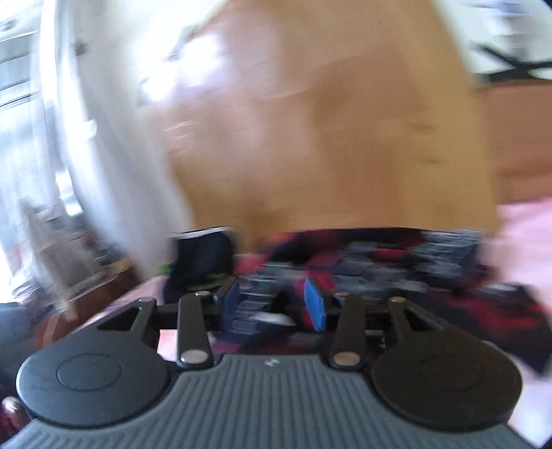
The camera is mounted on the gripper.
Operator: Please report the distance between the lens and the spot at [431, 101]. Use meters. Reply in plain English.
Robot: Approximately 0.368m.
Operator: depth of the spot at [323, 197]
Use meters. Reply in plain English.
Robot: Looks like 0.568m.
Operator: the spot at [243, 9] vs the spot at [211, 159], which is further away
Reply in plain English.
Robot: The spot at [211, 159].
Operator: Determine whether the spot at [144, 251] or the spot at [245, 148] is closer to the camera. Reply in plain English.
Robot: It looks like the spot at [245, 148] is nearer.
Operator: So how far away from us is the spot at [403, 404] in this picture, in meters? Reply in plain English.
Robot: That's 0.037m.
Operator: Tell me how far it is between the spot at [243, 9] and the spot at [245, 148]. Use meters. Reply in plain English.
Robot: Somewhere around 0.357m.
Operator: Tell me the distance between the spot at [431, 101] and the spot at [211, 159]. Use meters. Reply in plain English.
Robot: approx 0.554m
